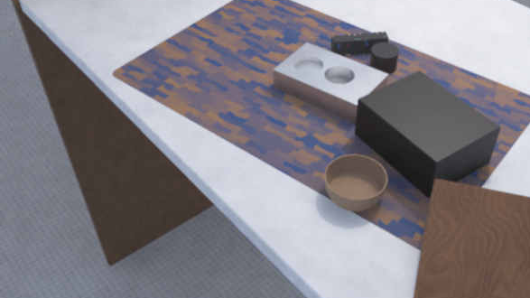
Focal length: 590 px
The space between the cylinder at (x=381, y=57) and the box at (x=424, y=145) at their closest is 9.0 cm.
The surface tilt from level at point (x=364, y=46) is 90°.
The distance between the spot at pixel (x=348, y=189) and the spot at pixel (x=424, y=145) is 12.1 cm.
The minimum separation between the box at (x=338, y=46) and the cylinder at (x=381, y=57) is 1.8 cm.
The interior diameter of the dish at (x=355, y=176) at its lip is 8.2 cm.
